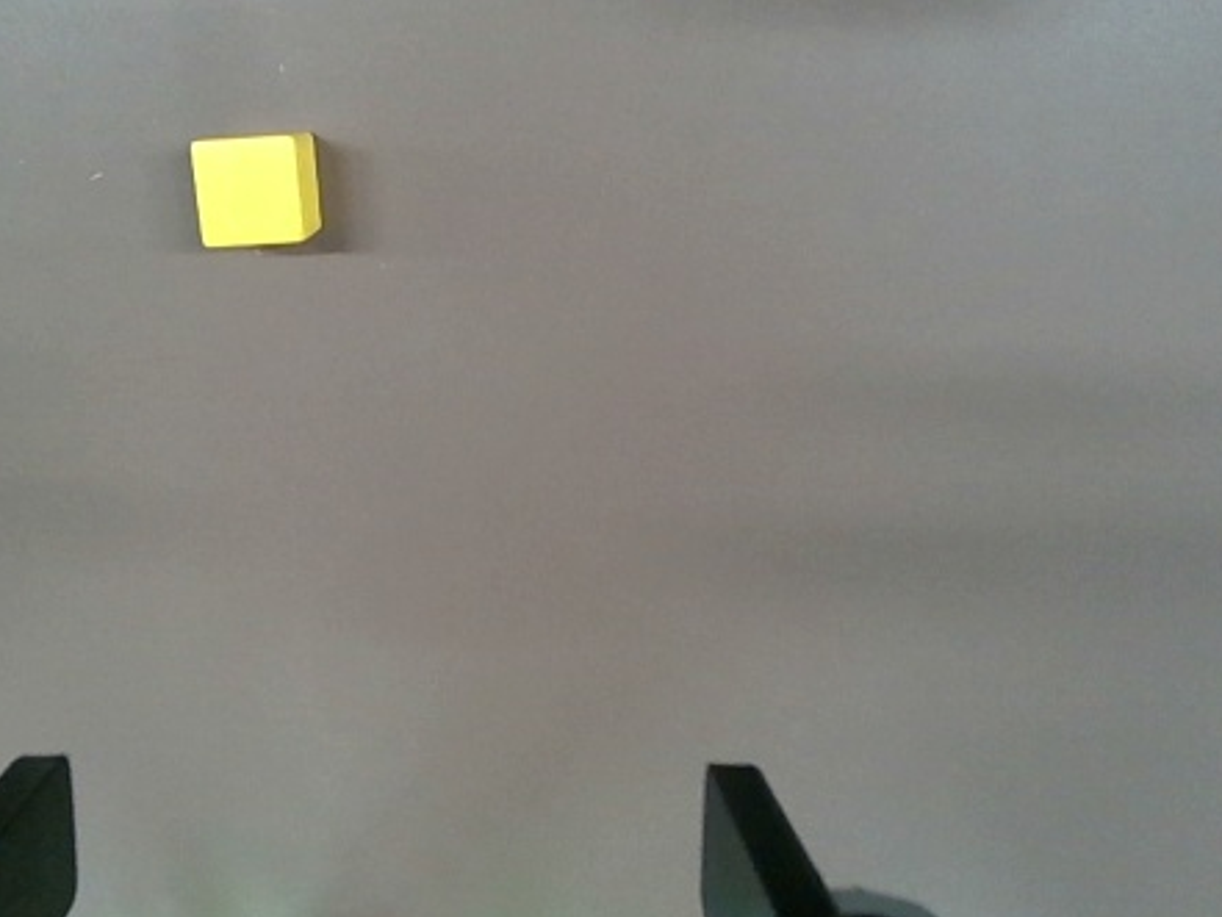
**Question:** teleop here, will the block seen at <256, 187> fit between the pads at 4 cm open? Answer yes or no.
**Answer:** No

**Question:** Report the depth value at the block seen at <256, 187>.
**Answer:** 50.2 cm

